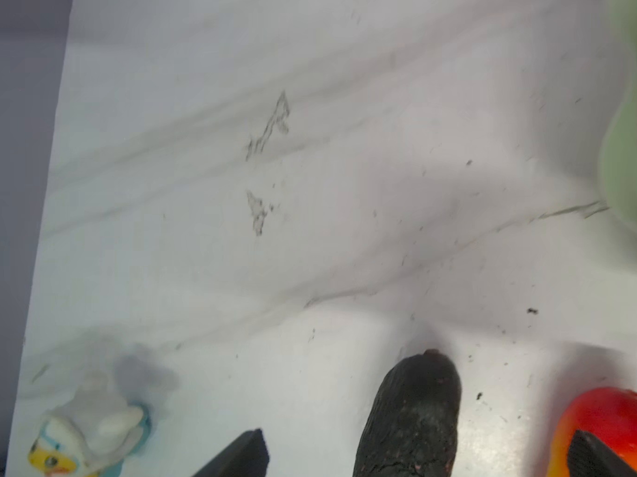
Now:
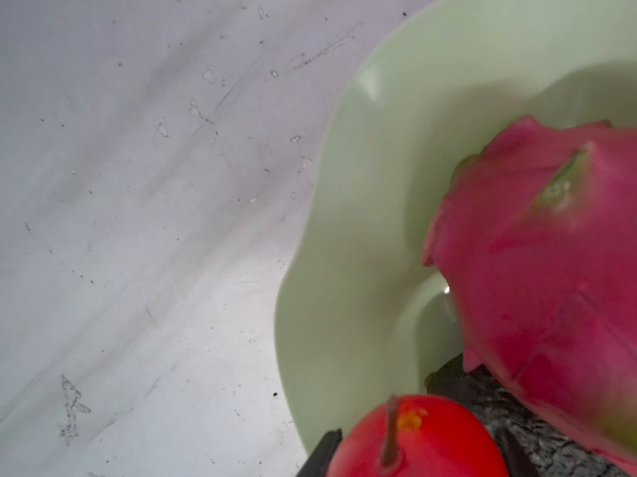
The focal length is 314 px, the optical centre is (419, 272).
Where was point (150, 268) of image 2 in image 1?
[413, 21]
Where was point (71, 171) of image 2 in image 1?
out of view
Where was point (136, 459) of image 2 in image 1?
[301, 191]
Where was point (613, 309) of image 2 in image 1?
out of view
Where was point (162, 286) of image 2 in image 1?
[416, 39]
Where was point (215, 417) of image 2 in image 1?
[400, 169]
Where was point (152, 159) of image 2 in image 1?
out of view
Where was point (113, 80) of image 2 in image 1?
out of view
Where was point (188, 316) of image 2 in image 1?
[424, 70]
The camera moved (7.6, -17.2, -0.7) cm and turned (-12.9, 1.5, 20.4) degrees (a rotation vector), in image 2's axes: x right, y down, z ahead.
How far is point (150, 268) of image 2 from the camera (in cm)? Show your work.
Same point in image 1: (413, 21)
Lens distortion: small, but non-square pixels can throw off triangulation
Depth by eye ≈ 16.6 cm
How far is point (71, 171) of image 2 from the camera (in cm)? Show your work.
Same point in image 1: out of view, so can't triangulate
Depth by eye ≈ 15.6 cm
